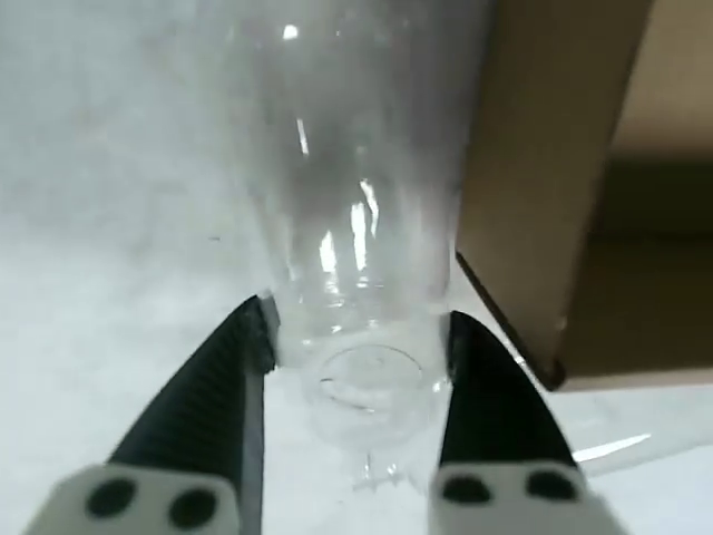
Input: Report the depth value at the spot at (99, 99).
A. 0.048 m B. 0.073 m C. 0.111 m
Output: C
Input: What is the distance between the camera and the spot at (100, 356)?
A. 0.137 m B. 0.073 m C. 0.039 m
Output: A
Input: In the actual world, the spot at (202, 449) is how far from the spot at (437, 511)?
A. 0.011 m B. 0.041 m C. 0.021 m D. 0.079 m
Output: B
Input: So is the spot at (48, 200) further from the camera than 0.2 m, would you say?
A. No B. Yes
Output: A
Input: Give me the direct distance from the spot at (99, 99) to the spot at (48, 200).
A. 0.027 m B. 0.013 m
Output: A
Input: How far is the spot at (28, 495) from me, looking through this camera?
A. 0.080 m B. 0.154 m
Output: B
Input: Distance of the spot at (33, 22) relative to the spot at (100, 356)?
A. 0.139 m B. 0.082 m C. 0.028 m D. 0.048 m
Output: B
